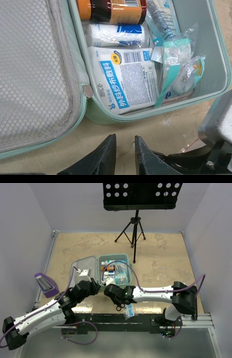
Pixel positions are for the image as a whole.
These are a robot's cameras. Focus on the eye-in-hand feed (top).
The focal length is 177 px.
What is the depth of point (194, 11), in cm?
29.9
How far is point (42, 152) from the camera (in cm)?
22.2
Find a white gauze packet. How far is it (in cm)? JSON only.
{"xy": [123, 79], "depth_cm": 25.7}
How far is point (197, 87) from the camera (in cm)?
32.4
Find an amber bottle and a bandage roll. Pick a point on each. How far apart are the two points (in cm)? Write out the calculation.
Amber bottle: pixel (109, 8), depth ≈ 23.4 cm
Bandage roll: pixel (116, 35), depth ≈ 24.8 cm
Difference in the image plane ≈ 3.2 cm
Depth difference = 24.8 − 23.4 = 1.4 cm
Total distance = √(difference in the image plane² + depth difference²) = √(3.2² + 1.4²) = 3.5 cm
